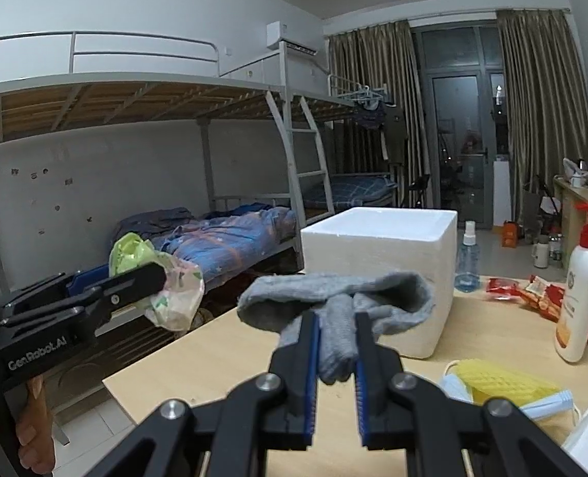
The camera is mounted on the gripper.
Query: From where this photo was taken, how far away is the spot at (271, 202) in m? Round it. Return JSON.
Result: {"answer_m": 2.4}
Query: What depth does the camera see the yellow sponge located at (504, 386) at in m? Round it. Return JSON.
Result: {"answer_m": 0.2}
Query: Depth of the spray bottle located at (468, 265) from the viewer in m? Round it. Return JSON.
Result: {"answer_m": 0.5}
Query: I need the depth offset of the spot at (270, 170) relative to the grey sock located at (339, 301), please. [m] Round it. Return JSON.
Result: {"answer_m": 3.2}
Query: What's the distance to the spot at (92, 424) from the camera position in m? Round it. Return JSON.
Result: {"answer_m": 1.1}
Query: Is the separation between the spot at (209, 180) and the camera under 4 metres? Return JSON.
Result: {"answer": true}
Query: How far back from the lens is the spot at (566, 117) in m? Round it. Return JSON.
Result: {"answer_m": 2.2}
